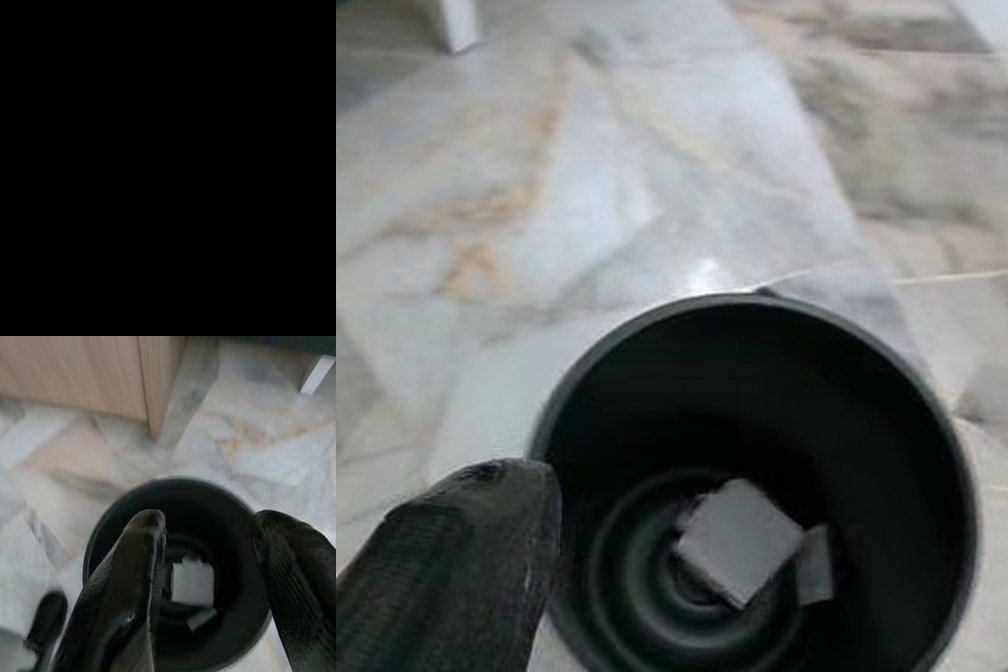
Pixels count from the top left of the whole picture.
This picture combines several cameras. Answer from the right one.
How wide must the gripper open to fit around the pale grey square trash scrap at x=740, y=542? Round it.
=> I'd put it at 0.10 m.
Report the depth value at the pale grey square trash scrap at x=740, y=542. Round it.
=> That's 0.75 m.
